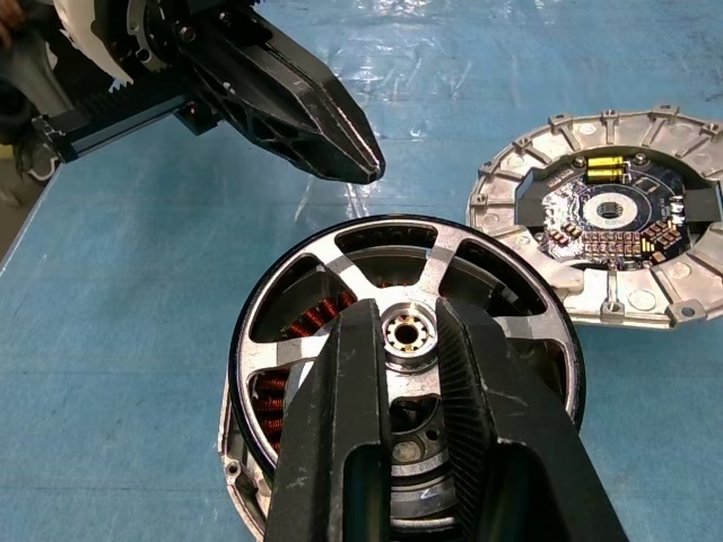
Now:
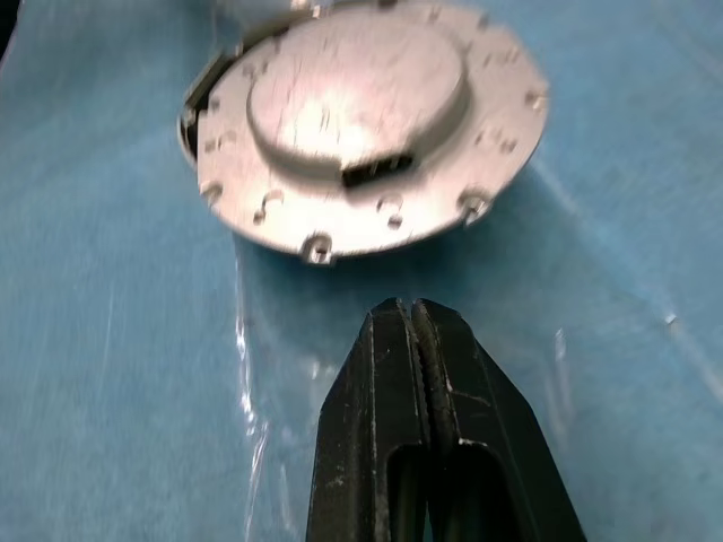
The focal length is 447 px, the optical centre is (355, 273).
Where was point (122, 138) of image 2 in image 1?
[180, 295]
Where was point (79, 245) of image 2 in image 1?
[100, 433]
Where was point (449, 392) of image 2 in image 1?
on the gripper
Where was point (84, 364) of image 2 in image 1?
out of view
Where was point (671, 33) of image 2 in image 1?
out of view
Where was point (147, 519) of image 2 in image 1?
out of view
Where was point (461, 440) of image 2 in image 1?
on the gripper
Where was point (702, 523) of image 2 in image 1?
out of view
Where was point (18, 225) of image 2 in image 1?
[44, 371]
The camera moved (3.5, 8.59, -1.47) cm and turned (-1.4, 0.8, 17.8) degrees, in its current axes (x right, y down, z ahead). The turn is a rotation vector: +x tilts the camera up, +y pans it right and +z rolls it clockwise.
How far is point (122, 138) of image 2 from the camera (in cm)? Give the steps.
Same point in image 1: (180, 295)
Lens distortion: small
Without the rotation = (180, 295) rotated by (1.4, -0.8, -17.8) degrees = (187, 338)
Shift in y = 338 - 138 = 200 px
Pixels from centre = 338 - 273 = 65 px
Depth = (focal length * move down - pixels from centre * move ahead) / shift = (447 * 8.59 - 65 * (-1.47)) / 200 = (3839.73 - (-95.55)) / 200 = 3935.28 / 200 = 19.7 cm
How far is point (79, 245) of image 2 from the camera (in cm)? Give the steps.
Same point in image 1: (100, 433)
Lens distortion: small
Without the rotation = (100, 433) rotated by (1.4, -0.8, -17.8) degrees = (154, 493)
Shift in y = 493 - 245 = 248 px
Pixels from centre = 493 - 273 = 220 px
Depth = (focal length * move down - pixels from centre * move ahead) / shift = (447 * 8.59 - 220 * (-1.47)) / 248 = (3839.73 - (-323.4)) / 248 = 4163.13 / 248 = 16.8 cm
